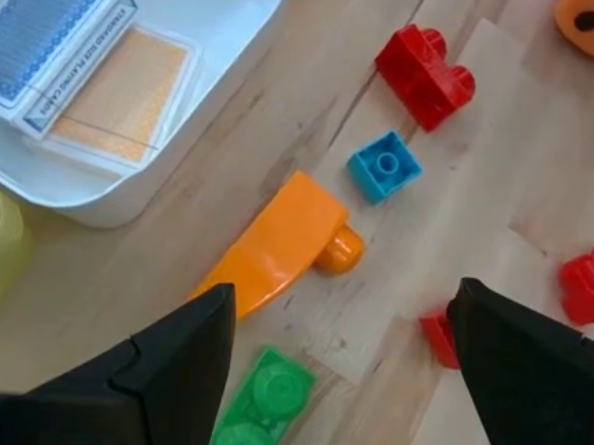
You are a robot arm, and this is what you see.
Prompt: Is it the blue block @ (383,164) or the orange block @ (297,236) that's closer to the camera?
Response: The orange block.

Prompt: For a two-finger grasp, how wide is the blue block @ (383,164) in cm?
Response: 3.8cm.

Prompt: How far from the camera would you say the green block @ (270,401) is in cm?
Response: 20.8cm.

